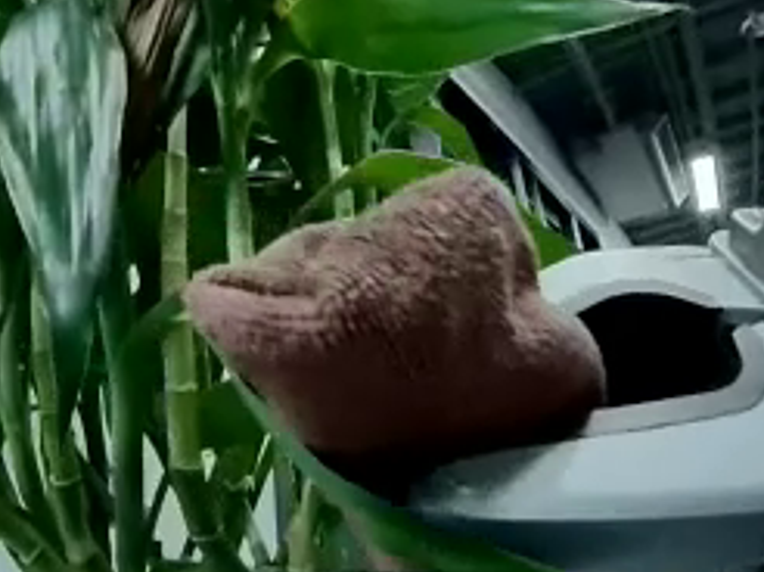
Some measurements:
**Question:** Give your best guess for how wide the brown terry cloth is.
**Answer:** Roughly 4.9 centimeters.

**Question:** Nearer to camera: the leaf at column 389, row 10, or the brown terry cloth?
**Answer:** The brown terry cloth.

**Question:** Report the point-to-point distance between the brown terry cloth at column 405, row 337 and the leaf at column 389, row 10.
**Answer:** Roughly 19.7 centimeters.

